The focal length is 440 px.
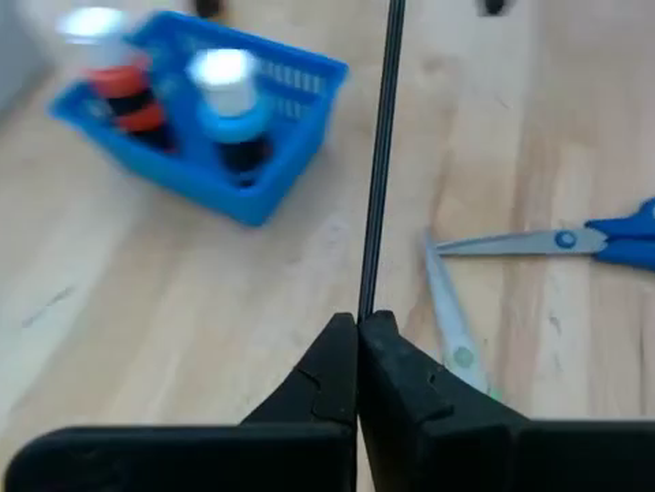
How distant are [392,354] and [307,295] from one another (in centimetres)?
18.3

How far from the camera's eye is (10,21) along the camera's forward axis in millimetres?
325

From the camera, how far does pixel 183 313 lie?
0.846 ft

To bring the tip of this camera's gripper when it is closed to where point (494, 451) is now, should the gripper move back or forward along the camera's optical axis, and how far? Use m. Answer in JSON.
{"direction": "back", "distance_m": 0.069}

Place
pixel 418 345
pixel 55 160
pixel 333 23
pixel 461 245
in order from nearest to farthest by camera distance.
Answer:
pixel 418 345 < pixel 461 245 < pixel 55 160 < pixel 333 23

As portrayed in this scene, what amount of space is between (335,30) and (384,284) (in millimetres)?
248

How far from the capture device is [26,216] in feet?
0.972

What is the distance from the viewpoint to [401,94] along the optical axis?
0.347 m

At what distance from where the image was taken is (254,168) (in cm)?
25.0

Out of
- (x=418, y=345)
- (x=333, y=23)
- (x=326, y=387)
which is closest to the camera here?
(x=326, y=387)

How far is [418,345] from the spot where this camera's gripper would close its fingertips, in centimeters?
14.7

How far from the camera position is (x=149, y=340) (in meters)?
0.249

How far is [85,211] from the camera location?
29.7 cm

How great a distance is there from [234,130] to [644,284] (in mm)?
248

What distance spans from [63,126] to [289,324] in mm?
249

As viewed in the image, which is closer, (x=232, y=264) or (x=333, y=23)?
(x=232, y=264)

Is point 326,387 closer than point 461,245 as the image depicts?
Yes

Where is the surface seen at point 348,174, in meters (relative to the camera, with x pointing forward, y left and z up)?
(0.308, -0.014, 0.049)

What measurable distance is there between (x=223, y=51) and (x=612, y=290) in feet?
0.826

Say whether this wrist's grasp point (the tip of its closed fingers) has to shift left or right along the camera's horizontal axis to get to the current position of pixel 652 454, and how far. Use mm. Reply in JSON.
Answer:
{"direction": "right", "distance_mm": 21}

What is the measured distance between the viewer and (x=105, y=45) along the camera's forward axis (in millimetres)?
233

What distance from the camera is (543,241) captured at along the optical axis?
0.271m

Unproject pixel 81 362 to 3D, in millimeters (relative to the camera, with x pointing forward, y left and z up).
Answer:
(243, 140, -66)

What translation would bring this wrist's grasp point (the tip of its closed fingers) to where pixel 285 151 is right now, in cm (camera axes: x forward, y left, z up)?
(13.9, 2.9, 7.3)

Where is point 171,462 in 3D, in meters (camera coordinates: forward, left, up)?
(0.035, 0.013, -0.017)

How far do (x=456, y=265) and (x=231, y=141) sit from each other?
150 mm

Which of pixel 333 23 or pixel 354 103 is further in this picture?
pixel 333 23
